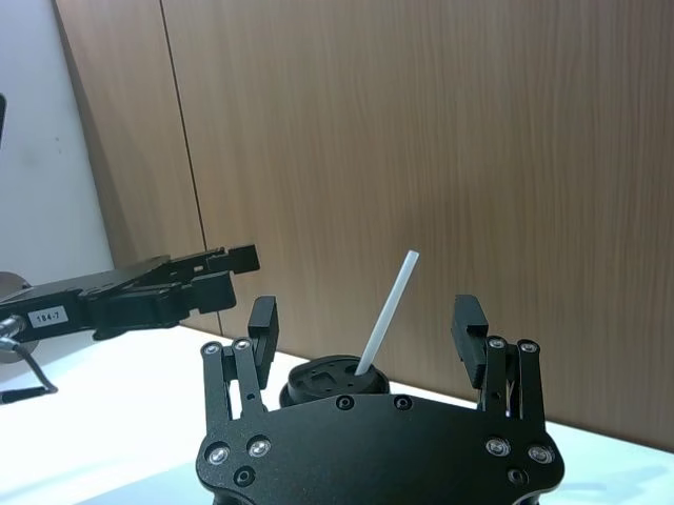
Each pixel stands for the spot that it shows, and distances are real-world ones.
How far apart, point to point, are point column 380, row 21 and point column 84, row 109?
About 814 millimetres.
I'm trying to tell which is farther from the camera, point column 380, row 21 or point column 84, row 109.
Point column 84, row 109.
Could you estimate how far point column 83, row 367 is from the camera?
About 697 millimetres.
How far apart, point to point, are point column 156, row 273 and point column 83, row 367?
About 573 millimetres.
